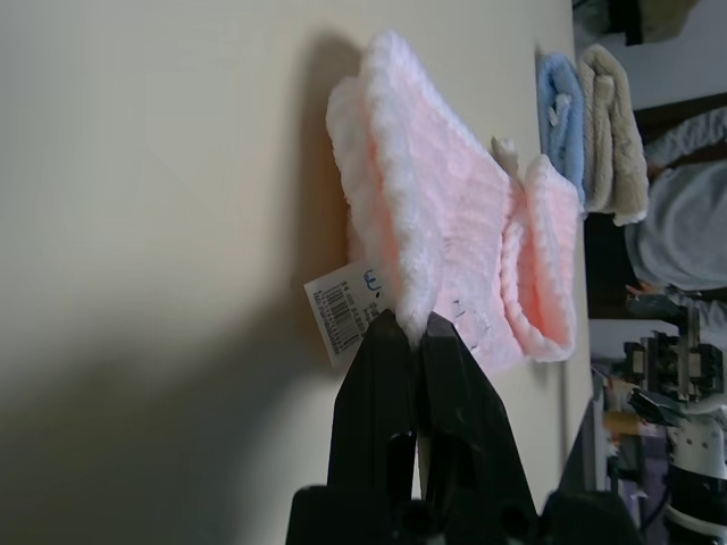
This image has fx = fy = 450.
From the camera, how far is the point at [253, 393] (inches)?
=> Approximately 4.7 in
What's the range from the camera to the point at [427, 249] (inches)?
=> Approximately 4.5 in
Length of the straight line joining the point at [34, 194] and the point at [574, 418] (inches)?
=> Approximately 27.4 in
